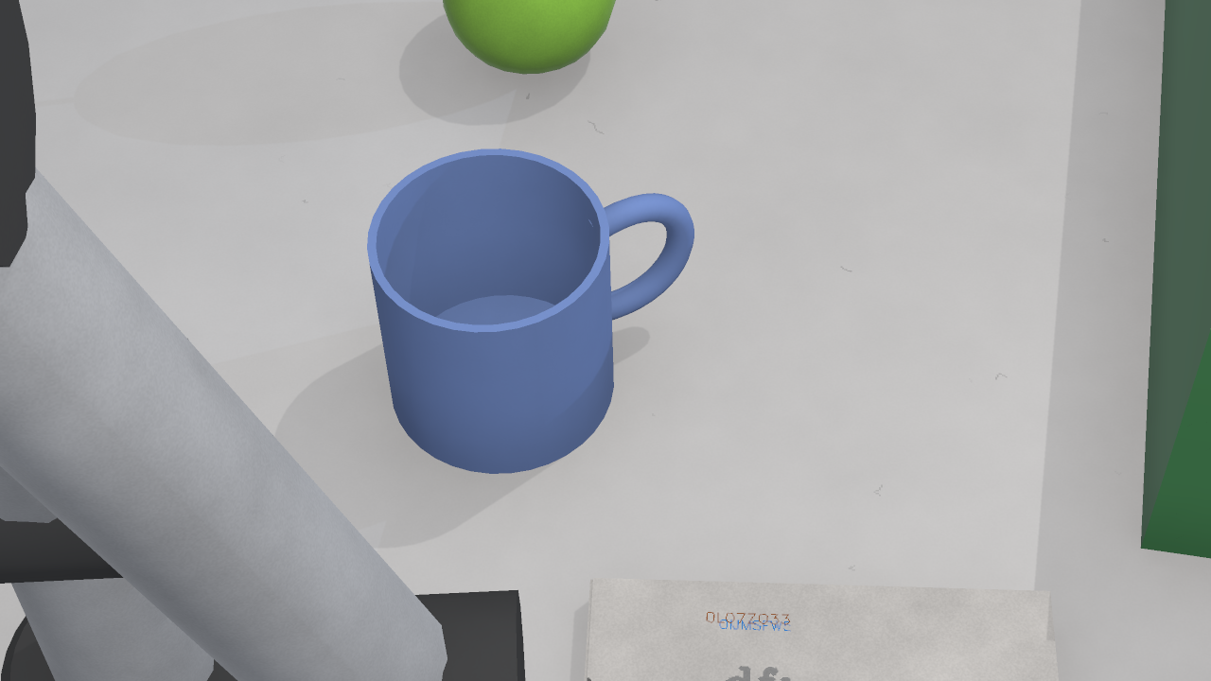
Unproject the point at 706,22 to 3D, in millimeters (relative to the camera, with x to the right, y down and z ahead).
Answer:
(42, -133, 899)

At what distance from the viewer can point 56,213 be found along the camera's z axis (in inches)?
17.43

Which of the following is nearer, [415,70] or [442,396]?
[442,396]

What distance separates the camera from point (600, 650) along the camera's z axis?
69.9cm

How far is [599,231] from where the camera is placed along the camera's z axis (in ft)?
2.388

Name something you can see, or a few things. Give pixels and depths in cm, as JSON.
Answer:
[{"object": "mug", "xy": [504, 270], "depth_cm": 79.3}]

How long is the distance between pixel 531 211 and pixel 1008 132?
21.1 cm

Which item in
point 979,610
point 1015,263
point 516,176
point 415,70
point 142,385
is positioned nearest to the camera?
point 142,385

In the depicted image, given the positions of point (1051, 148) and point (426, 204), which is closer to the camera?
point (426, 204)

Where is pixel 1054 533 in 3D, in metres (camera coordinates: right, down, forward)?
(0.154, 0.066, 0.739)

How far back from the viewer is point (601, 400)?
2.504 ft

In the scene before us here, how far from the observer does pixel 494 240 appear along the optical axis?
78.0 cm

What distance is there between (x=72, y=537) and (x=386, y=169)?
1.030ft

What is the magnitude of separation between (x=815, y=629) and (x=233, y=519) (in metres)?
0.256

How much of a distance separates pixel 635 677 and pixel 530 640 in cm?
4.3

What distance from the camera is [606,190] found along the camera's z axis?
33.14 inches

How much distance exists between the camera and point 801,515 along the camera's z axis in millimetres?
746

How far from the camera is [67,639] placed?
62.0 cm
